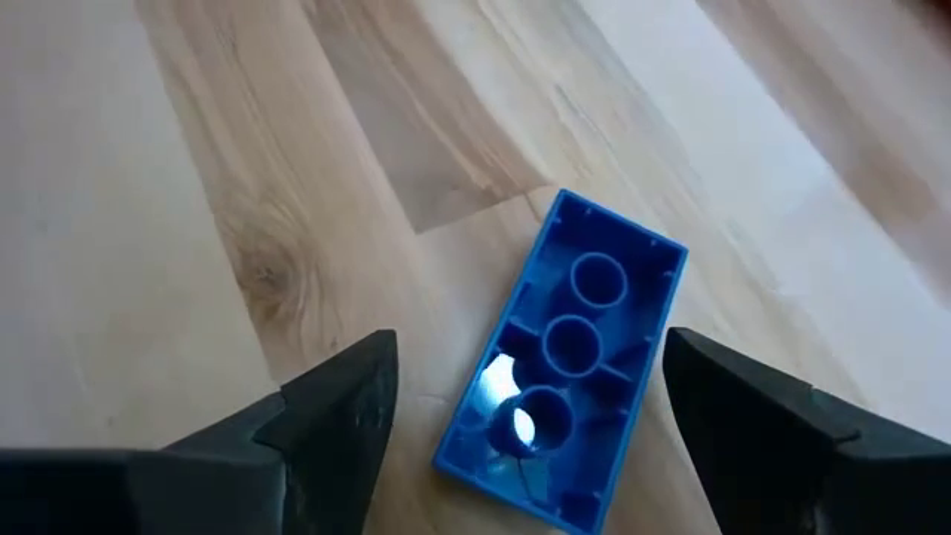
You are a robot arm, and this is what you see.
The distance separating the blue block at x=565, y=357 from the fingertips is 0.9 cm.
